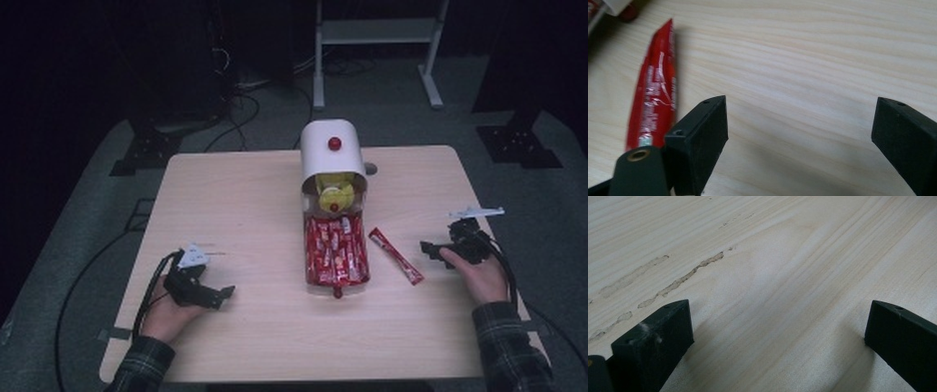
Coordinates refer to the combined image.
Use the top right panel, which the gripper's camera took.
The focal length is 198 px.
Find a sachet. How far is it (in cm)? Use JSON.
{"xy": [656, 96], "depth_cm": 12.4}
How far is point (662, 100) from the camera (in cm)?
12.4
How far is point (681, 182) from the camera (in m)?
0.065
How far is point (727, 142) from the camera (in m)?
0.121
